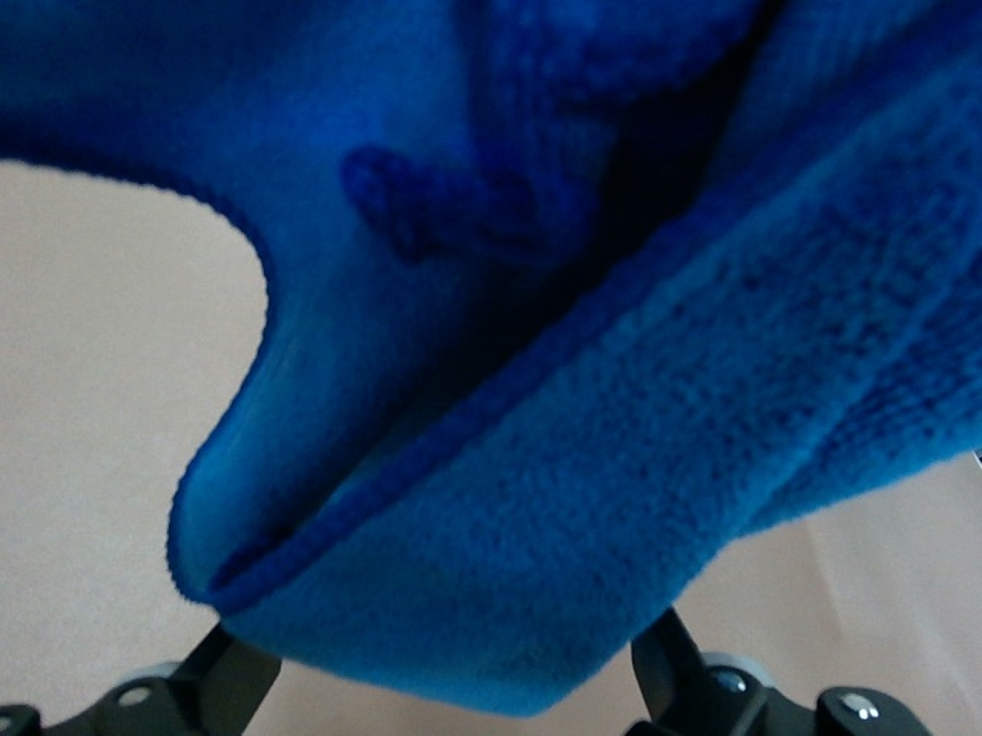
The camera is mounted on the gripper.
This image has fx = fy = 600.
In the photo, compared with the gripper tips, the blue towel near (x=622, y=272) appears higher.
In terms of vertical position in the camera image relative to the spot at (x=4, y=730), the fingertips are further up.
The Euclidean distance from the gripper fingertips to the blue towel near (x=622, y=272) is 117 millimeters.
